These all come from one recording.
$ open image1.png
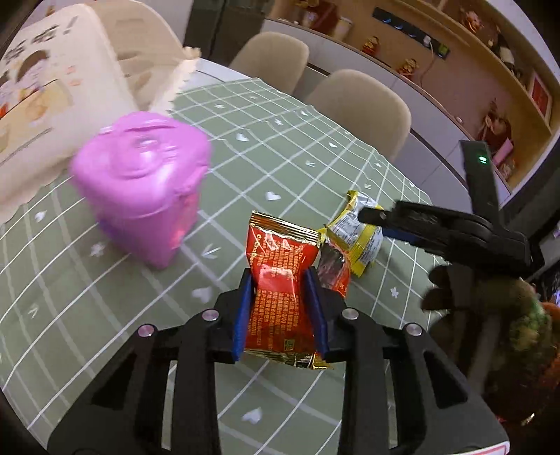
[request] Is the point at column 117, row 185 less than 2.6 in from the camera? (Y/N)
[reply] N
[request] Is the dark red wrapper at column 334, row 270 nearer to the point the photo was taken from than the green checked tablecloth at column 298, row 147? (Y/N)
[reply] Y
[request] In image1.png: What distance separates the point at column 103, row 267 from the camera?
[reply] 5.3 in
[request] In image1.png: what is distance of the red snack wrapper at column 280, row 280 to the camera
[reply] 4.4 in
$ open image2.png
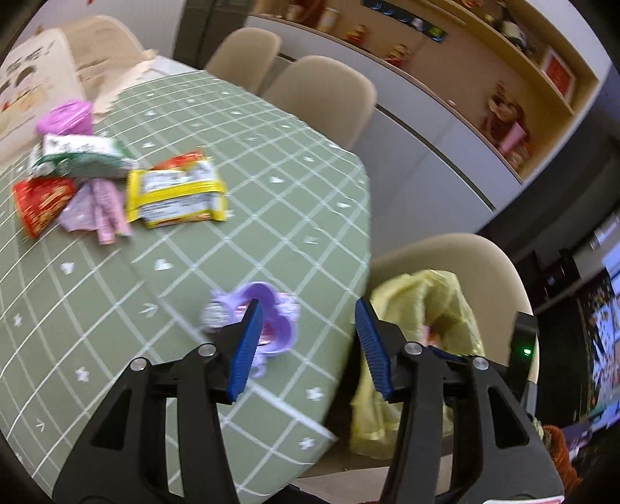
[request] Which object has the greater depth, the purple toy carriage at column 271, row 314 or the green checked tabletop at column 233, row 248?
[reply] The green checked tabletop
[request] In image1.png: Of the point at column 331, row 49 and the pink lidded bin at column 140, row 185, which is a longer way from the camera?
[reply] The point at column 331, row 49
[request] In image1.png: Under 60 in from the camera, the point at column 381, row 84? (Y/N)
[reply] Y
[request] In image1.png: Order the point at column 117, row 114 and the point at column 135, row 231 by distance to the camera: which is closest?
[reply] The point at column 135, row 231
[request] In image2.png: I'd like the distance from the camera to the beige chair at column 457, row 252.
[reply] 13.8 in
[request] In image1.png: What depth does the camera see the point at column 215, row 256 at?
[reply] 7.1 in
